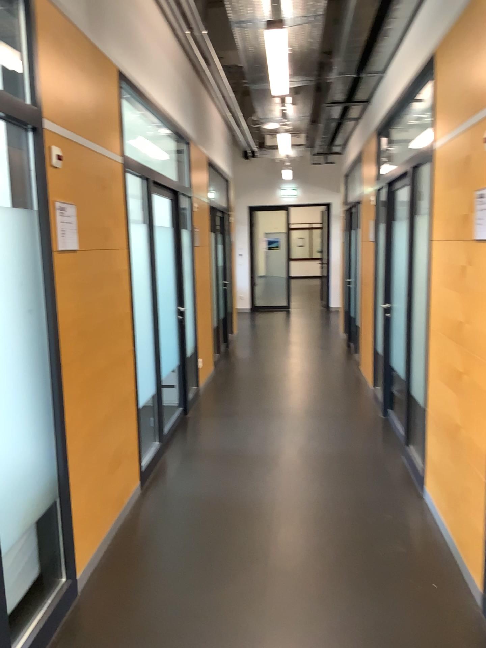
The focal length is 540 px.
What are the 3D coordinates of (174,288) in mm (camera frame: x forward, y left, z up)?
(4641, 580, 244)

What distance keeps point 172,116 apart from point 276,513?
10.5 feet

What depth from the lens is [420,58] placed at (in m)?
3.61

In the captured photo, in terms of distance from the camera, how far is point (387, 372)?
16.2 ft

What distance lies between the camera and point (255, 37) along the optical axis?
14.6ft

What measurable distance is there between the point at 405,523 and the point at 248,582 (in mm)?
991

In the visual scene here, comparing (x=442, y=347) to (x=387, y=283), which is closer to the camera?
(x=442, y=347)

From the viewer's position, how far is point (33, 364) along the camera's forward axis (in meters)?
2.13

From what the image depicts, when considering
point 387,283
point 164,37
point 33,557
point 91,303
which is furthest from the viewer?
point 387,283

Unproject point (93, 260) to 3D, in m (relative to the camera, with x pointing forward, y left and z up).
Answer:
(2.72, 0.75, 0.28)

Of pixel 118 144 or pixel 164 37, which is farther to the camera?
pixel 164 37

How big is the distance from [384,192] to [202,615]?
3858 millimetres

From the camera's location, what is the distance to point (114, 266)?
3031 mm

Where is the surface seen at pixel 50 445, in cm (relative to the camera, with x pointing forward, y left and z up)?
(229, 81, -55)

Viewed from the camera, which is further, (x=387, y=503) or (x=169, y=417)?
(x=169, y=417)

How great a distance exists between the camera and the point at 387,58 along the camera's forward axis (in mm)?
4195

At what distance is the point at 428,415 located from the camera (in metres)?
3.12

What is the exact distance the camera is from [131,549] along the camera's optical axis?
2.82 meters

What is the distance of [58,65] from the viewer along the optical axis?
2340 millimetres

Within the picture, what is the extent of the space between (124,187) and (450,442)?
2319 mm

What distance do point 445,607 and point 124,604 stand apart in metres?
1.41

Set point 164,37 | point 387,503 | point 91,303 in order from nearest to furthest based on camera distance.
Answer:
point 91,303 → point 387,503 → point 164,37

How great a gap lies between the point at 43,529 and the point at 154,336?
1.79 m
